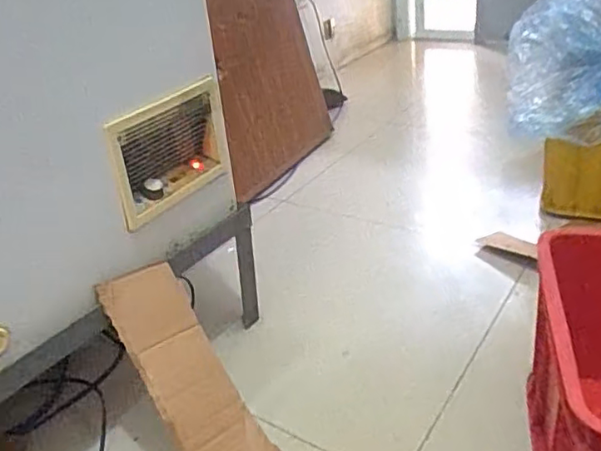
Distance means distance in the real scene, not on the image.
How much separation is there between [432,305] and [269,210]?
1.672 ft

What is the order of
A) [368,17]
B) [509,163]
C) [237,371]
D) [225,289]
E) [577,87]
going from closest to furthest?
[237,371]
[577,87]
[225,289]
[509,163]
[368,17]

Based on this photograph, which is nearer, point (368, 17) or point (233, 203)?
point (233, 203)

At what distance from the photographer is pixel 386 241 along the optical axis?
139.5 cm

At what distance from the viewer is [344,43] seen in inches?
95.94

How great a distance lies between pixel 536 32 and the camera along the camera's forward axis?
1221 mm

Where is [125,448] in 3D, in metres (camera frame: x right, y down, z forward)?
(-0.258, 0.327, 0.907)

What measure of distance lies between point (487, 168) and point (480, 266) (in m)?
0.449

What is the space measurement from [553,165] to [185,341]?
2.756ft

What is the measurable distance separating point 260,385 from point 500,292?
1.544 ft

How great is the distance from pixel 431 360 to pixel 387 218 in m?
0.543

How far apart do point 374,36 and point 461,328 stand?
5.753 ft

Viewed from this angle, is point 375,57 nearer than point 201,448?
No

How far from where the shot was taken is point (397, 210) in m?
1.519

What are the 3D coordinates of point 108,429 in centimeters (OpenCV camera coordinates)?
(-29.1, 30.8, 93.0)

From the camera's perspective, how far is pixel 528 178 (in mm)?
1485

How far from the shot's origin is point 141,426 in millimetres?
917

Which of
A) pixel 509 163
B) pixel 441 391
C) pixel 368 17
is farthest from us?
pixel 368 17

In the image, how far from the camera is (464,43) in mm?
2609

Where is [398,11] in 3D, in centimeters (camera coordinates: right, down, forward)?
(40.2, -88.4, 246.7)

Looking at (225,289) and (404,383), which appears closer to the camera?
(404,383)

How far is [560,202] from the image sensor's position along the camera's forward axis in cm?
133.5

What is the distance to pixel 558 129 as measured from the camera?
118.3 centimetres
